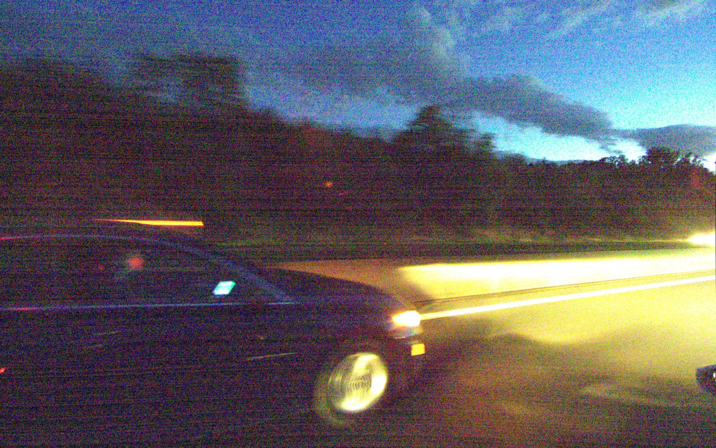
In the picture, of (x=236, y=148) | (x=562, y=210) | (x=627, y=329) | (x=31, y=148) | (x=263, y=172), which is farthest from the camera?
(x=562, y=210)

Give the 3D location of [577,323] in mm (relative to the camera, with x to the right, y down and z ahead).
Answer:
(3455, 1479, 5846)

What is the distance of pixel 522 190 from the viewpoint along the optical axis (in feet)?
158

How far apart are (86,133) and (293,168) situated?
14003 mm

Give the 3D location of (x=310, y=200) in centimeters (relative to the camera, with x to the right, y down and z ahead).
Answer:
(-432, -216, 3183)

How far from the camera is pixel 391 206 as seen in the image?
35.3 m

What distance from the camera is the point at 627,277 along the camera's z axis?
38.4 feet

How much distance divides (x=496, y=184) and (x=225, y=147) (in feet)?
97.8

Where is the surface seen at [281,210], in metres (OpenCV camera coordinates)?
(-6.83, -1.34, 31.80)

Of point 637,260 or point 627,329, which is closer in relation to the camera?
point 627,329

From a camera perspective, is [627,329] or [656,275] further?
[656,275]

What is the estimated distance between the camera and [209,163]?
2673 centimetres

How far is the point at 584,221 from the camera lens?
53648mm

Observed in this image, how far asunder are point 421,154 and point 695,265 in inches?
1227

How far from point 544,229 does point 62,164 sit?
49.9 m

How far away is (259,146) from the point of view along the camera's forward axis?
3324 cm

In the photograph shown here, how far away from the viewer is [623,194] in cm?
6730

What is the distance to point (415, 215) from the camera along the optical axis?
1449 inches

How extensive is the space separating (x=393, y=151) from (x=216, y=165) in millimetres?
23535

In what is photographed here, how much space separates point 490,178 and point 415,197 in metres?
9.35

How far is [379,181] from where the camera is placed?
3616 cm

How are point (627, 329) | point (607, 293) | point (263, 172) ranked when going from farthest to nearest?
point (263, 172), point (607, 293), point (627, 329)

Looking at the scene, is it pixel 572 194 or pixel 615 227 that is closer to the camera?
pixel 572 194
